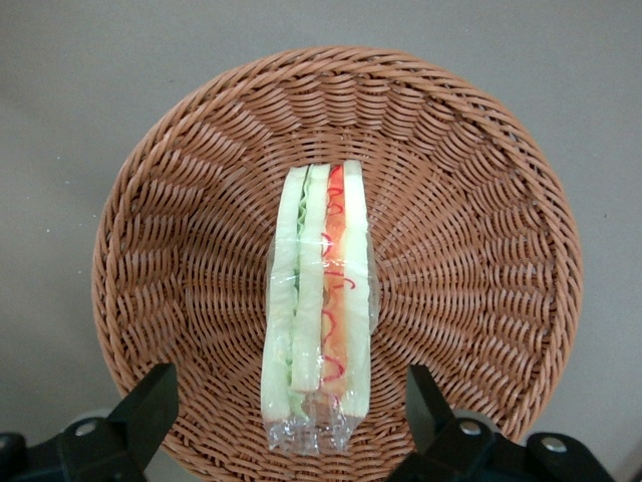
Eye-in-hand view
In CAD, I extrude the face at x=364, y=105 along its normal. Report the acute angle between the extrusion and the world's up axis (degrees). Approx. 62°.
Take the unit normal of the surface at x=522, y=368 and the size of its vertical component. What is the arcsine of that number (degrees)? Approx. 27°.
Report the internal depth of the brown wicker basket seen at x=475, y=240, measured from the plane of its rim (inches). Approx. 2 inches.
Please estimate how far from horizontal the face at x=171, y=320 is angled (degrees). Approx. 61°.
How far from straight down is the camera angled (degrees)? Approx. 9°.
